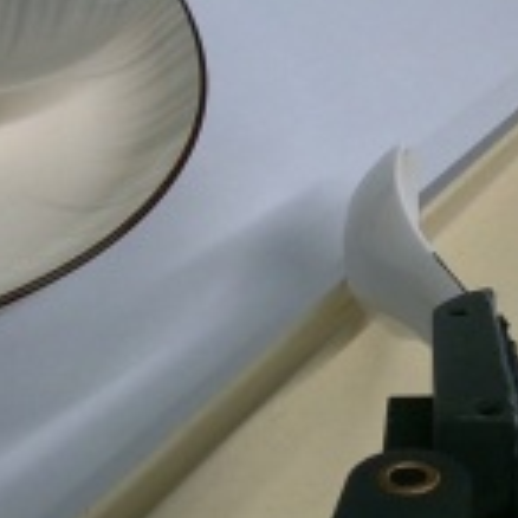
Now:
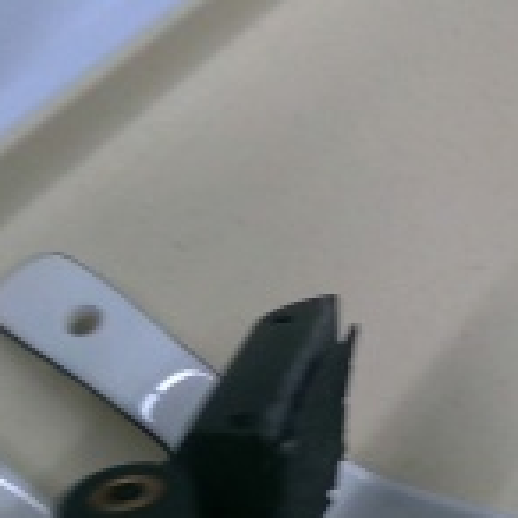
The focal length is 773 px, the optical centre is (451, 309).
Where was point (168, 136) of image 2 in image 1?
[281, 421]
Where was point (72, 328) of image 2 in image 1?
out of view
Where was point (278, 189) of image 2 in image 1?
hidden
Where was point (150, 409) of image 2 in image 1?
out of view
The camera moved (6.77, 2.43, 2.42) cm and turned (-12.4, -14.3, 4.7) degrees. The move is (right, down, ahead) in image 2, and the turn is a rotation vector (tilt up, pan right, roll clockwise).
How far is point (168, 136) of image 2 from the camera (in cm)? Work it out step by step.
Same point in image 1: (281, 421)
Lens distortion: small
With the camera's turn undone = (281, 421) rotated by (12.4, 14.3, -4.7) degrees = (480, 257)
Disparity in x = 480 − 168 = 312 px
Pixels from centre = 480 − 451 = 29 px
Depth = (focal length × move right − pixels from centre × move ahead) ÷ disparity = (773 × 6.77 − 29 × 2.42) ÷ 312 = (5233.21 − 70.18) ÷ 312 = 5163.03 ÷ 312 = 16.5 cm
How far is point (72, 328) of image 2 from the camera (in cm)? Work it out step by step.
Same point in image 1: out of view, so can't triangulate
Depth by eye ≈ 14.2 cm
